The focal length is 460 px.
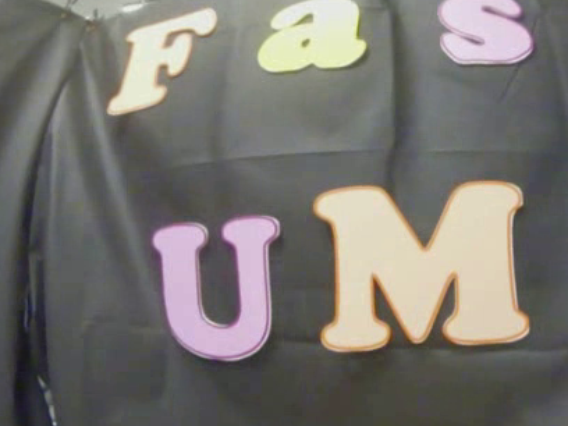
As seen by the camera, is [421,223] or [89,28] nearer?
[421,223]

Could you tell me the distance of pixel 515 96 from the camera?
0.849 m

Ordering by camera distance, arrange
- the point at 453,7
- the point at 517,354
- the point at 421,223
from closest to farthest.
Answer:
the point at 517,354 → the point at 421,223 → the point at 453,7

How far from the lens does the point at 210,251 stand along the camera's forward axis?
0.914 meters

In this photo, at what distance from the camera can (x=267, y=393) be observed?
81.1 centimetres

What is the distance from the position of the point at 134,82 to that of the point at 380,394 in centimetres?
106.5

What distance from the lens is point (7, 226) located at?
960 mm

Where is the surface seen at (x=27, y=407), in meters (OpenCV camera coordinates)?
(-0.648, 0.476, 0.860)

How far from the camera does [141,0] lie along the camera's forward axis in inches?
52.06

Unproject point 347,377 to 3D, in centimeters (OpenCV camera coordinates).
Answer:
(11.4, 34.5, 77.4)

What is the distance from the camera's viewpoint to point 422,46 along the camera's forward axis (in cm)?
96.1

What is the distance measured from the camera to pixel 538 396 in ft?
2.094

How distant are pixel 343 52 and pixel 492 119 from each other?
0.379m

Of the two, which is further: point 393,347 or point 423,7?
point 423,7

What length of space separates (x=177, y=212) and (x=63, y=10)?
3.255ft

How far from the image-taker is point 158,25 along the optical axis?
1.223 meters

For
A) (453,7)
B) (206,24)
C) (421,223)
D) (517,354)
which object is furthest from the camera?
(206,24)

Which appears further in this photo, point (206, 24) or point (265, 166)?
point (206, 24)

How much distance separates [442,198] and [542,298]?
28.6 centimetres

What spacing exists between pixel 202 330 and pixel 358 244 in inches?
14.48

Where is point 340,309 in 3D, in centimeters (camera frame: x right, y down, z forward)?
(10.4, 20.3, 80.9)

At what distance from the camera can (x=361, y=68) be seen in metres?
0.955

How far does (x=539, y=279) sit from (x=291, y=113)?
2.072ft
